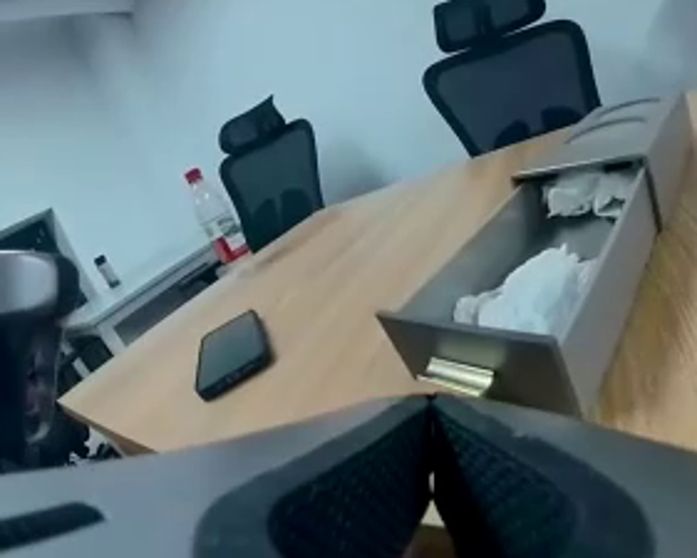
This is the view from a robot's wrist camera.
Depth order question: does pixel (288, 254) come after pixel (636, 194) going away from the camera?
[a] No [b] Yes
Answer: [b]
Which is nearer to the camera, would you say: pixel (589, 150) or the drawer located at (561, 291)?
[a] pixel (589, 150) [b] the drawer located at (561, 291)
Answer: [b]
Tell me the distance between the camera and pixel (318, 405).
[a] 0.262 m [b] 0.127 m
Answer: [a]
Estimate depth: pixel (551, 35).
[a] 0.410 m [b] 1.793 m [c] 0.196 m [d] 0.857 m
Answer: [d]
Please determine whether pixel (586, 353) is closer to the camera than pixel (663, 254).
[a] No [b] Yes
Answer: [b]
